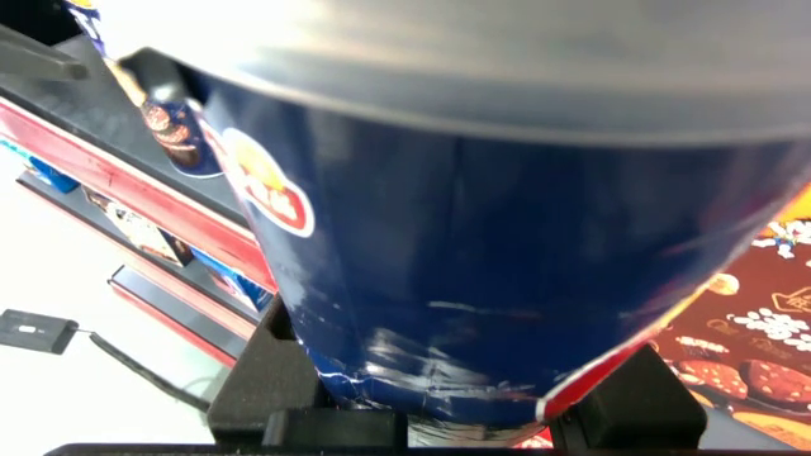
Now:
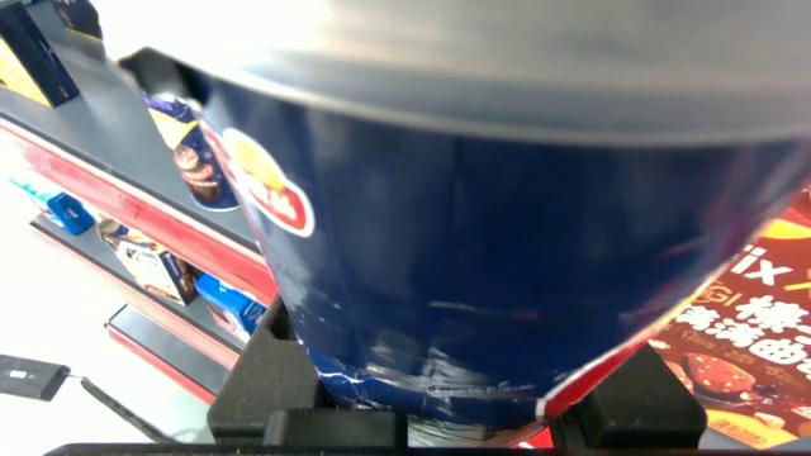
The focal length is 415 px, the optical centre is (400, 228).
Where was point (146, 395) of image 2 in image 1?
[154, 349]
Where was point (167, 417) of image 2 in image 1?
[178, 369]
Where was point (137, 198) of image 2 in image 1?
[109, 163]
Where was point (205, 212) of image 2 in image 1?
[186, 178]
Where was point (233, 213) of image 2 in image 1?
[215, 180]
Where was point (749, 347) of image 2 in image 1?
out of view
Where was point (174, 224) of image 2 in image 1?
[153, 194]
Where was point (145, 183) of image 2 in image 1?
[117, 145]
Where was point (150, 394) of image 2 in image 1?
[158, 348]
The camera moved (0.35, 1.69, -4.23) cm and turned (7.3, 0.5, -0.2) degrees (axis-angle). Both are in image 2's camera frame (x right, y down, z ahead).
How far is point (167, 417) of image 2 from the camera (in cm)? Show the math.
Match in image 1: (178, 369)
Lens distortion: small
Without the rotation = (178, 369) rotated by (-7.3, -0.5, 0.2) degrees = (161, 431)
Shift in y = 431 - 417 = 14 px
Pixels from centre = 431 - 228 = 203 px
Depth = (focal length × move down - pixels from centre × move ahead) / shift = (415 × 1.69 - 203 × (-4.23)) / 14 = (701.35 - (-858.69)) / 14 = 1560.04 / 14 = 111.4 cm
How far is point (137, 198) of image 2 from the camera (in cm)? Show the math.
Match in image 1: (109, 163)
Lens distortion: small
Without the rotation = (109, 163) rotated by (-7.3, -0.5, 0.2) degrees = (107, 215)
Shift in x = 107 - 137 = -30 px
Pixels from centre = 107 - 400 = -293 px
Depth = (focal length × move right - pixels from centre × move ahead) / shift = (415 × 0.35 - (-293) × (-4.23)) / (-30) = (145.25 - 1239.39) / (-30) = -1094.14 / (-30) = 36.5 cm
